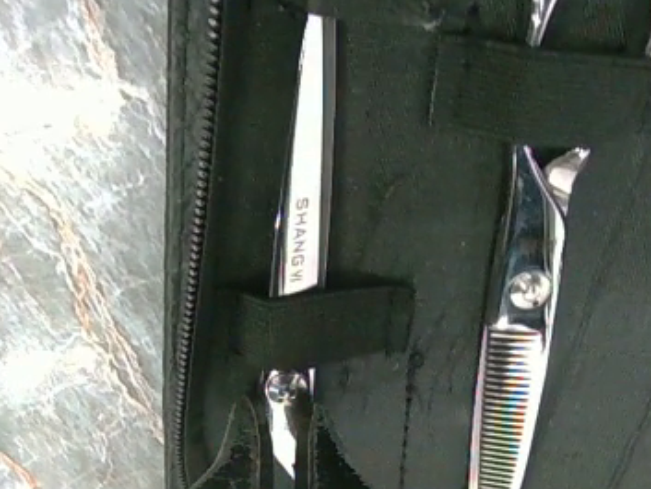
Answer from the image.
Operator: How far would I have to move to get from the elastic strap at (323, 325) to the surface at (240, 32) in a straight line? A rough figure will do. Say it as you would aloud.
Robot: Five centimetres
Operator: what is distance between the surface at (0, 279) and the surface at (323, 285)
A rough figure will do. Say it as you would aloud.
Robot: Six centimetres
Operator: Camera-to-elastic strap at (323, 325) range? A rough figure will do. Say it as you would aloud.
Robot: Fourteen centimetres
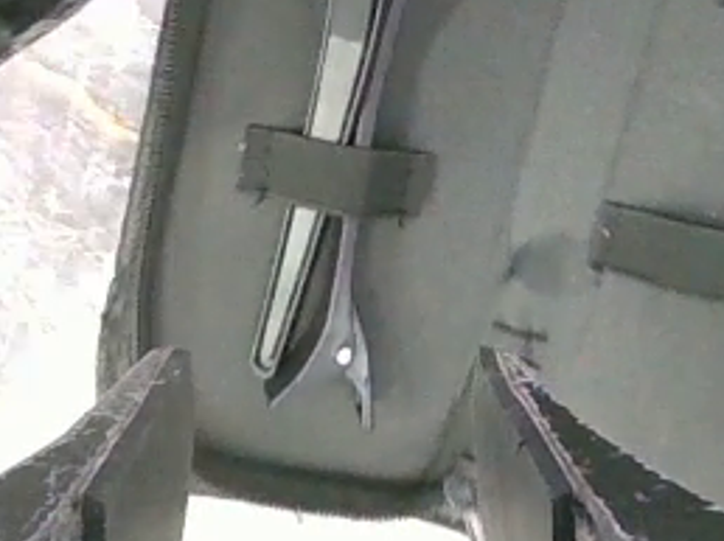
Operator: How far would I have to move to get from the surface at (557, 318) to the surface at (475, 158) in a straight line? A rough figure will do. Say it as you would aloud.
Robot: Four centimetres
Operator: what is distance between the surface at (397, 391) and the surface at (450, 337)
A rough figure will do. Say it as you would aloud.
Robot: Two centimetres
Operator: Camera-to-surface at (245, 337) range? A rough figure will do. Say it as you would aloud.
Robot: Twenty-nine centimetres
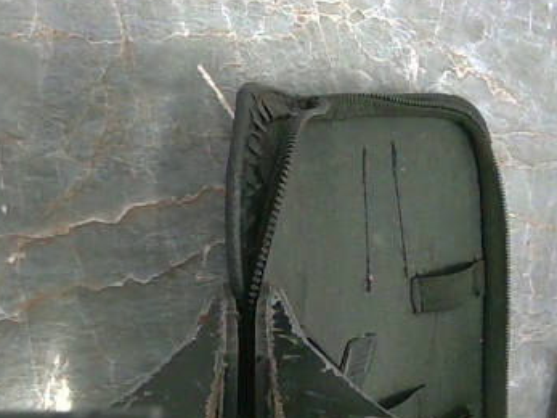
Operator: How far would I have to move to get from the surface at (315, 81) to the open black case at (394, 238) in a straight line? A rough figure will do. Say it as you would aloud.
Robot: Seven centimetres
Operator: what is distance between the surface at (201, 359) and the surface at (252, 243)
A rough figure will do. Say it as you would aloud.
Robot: Seven centimetres
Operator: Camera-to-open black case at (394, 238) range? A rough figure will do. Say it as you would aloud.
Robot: Twenty-six centimetres
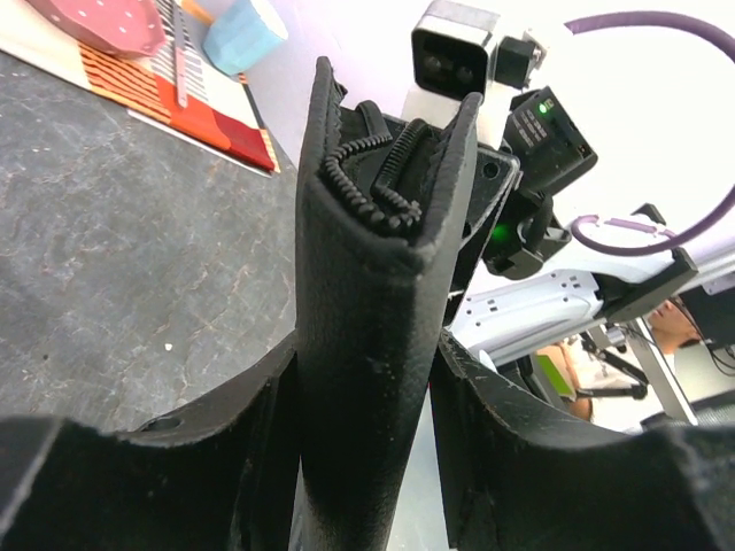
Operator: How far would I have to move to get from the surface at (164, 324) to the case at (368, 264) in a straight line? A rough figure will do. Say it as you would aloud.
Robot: Thirty-eight centimetres
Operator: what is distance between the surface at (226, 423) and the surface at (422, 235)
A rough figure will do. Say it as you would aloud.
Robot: Four centimetres
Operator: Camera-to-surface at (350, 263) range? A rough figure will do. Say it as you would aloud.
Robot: Seven centimetres
